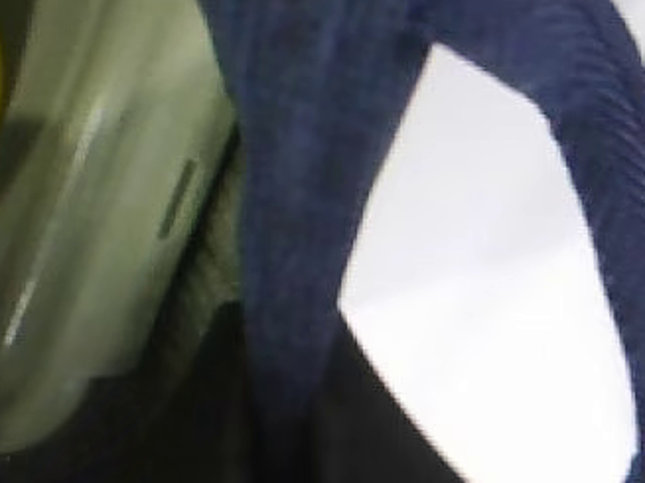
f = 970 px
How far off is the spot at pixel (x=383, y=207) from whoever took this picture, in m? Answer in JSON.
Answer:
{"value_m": 0.297}
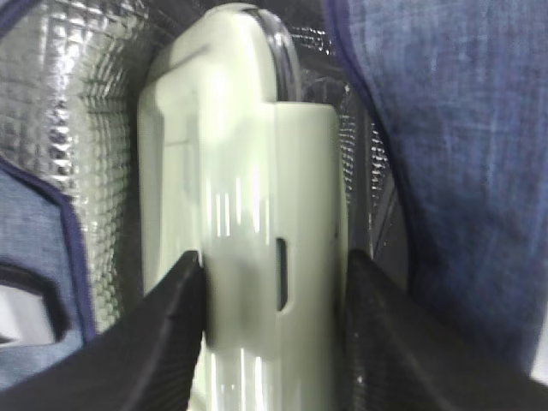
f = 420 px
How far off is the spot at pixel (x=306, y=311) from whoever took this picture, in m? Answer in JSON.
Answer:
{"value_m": 0.098}
